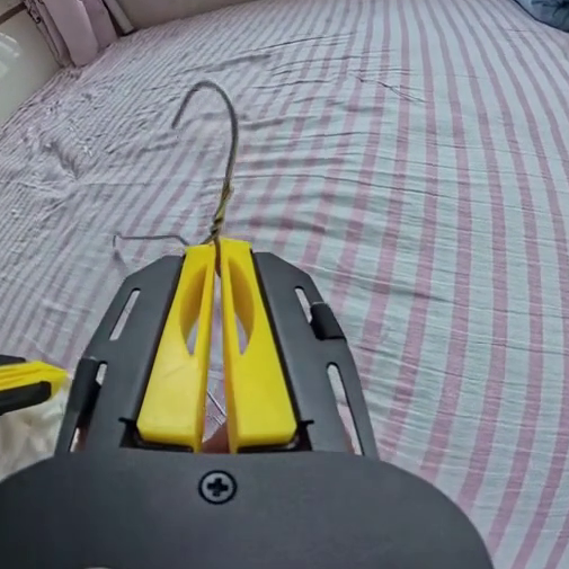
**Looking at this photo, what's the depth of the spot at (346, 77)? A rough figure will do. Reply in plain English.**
I'd say 42 centimeters.

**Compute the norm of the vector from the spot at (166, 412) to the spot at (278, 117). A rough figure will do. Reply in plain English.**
Roughly 43 centimeters in a straight line.

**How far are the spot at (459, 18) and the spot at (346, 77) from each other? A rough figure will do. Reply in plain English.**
Best guess: 35 centimeters.

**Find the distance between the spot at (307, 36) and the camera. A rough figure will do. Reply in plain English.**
Roughly 53 centimeters from the viewpoint.

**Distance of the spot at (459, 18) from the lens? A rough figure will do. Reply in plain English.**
It's about 45 centimeters away.

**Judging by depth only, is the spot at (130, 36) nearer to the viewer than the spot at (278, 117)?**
no

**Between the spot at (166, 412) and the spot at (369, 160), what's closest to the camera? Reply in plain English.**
Looks like the spot at (166, 412).

